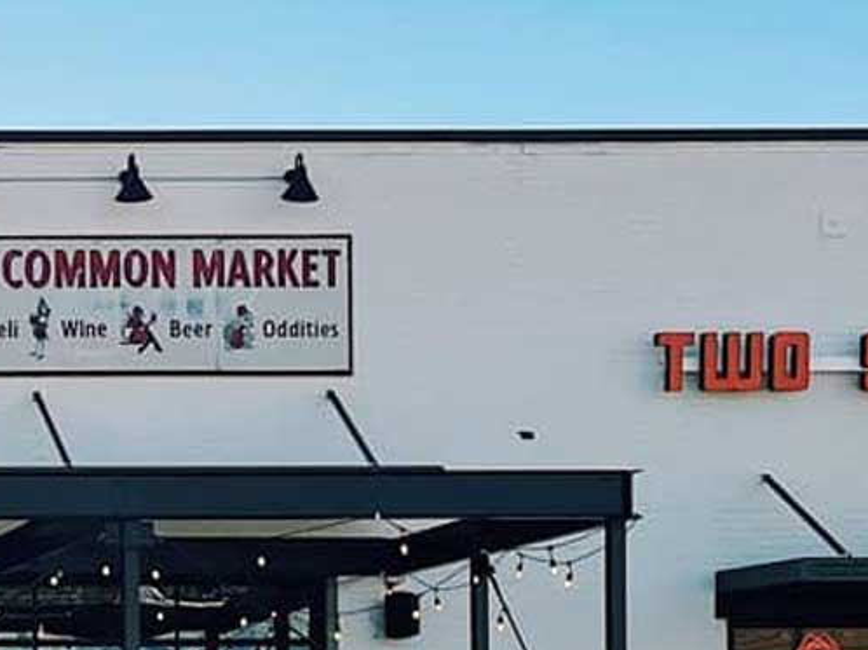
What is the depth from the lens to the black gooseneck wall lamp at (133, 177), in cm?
1985.9
